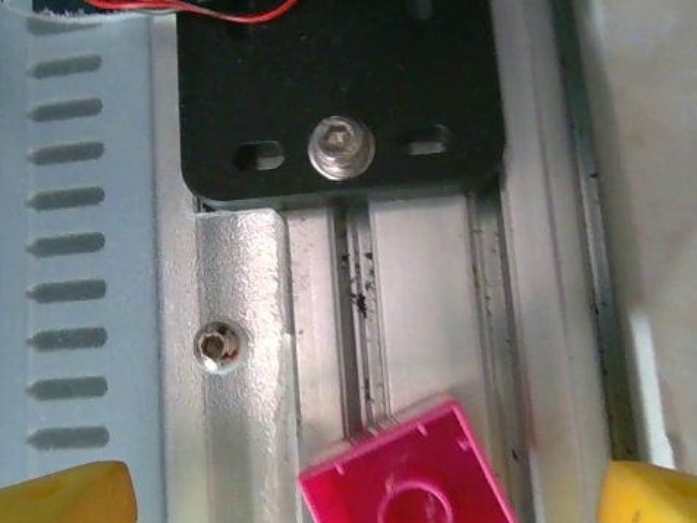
Question: Tell me the distance from the viewpoint to the spot at (x=50, y=84). A rough figure will do. Write numbers in words.
Answer: fourteen centimetres

Question: How far into the scene is the spot at (x=322, y=132), counting from the camera? A rough figure will do. Write numbers in words.
Answer: twelve centimetres

Question: At what distance from the camera does the spot at (x=90, y=240) appear? A rough figure will do. Write numbers in words.
Answer: thirteen centimetres

Question: closer to camera: the spot at (x=473, y=511) or the spot at (x=580, y=109)?
Answer: the spot at (x=473, y=511)

Question: Looking at this photo, what's the depth of the spot at (x=484, y=118)? A rough figure will do. Write numbers in words.
Answer: twelve centimetres

